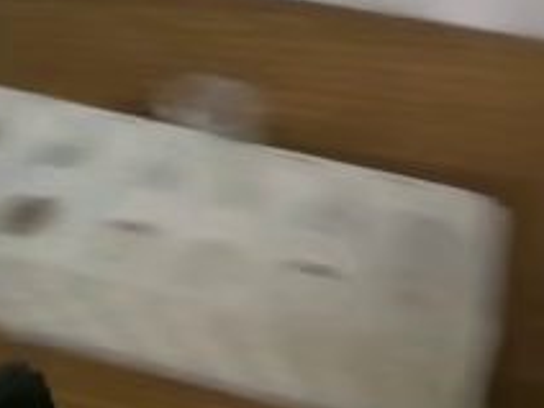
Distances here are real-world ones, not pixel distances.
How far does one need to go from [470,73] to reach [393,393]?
171 millimetres

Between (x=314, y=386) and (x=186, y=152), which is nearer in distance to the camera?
(x=186, y=152)

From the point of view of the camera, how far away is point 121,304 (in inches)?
10.95

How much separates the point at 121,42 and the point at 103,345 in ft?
0.53

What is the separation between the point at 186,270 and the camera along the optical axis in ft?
0.82

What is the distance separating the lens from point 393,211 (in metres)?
0.24

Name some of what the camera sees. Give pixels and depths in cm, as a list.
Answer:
- rack (198, 260): 25.1 cm

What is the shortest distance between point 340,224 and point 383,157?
12.3 cm

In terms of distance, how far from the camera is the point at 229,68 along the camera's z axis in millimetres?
406

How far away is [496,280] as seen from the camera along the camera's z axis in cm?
32.5

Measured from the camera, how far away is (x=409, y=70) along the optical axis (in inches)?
15.22

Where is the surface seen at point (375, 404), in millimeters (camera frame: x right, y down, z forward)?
(35, 67, 285)

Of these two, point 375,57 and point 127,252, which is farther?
point 375,57

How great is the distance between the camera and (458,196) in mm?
243

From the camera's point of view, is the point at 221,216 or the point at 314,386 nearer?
the point at 221,216

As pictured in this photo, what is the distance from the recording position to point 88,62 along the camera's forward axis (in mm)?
422

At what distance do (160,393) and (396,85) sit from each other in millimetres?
166

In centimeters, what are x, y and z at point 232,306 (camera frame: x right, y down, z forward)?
(-1.0, 2.9, 24.7)
